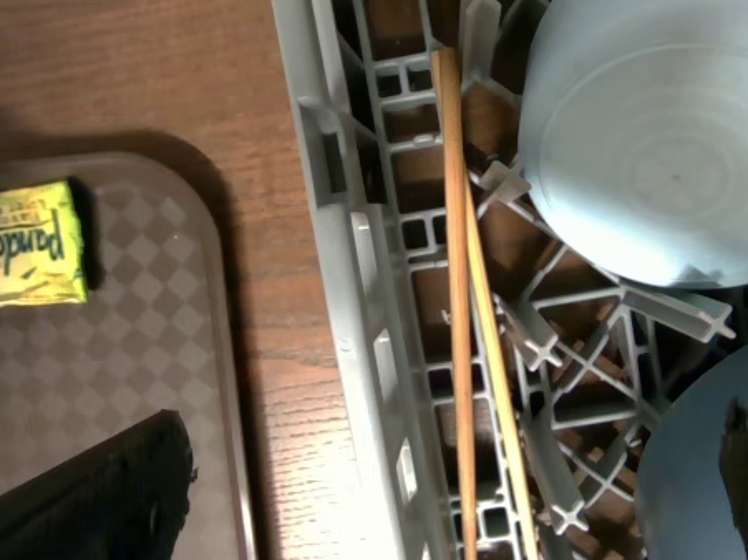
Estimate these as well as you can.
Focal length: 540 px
Question: Please estimate the fingertips' distance from the yellow-green packet.
Answer: 25.5 cm.

